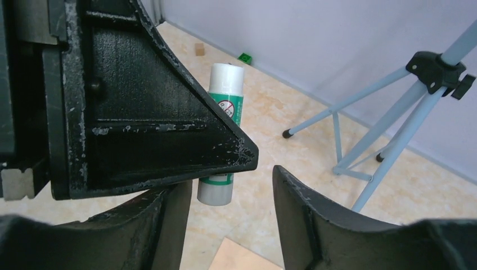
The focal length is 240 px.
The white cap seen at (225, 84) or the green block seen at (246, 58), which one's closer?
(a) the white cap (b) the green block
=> (a)
